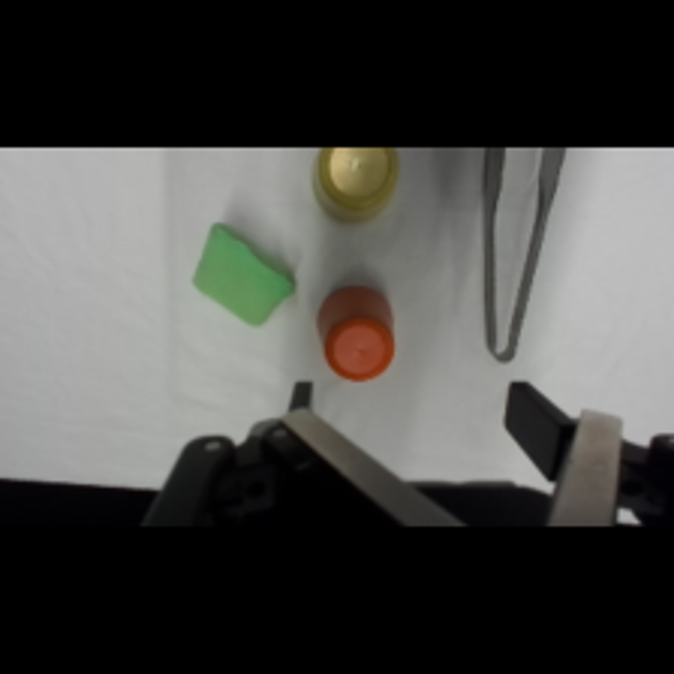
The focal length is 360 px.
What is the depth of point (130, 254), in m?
0.360
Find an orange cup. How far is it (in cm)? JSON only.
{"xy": [353, 323], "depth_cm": 30.2}
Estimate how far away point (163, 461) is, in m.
0.432
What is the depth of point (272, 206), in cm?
34.7
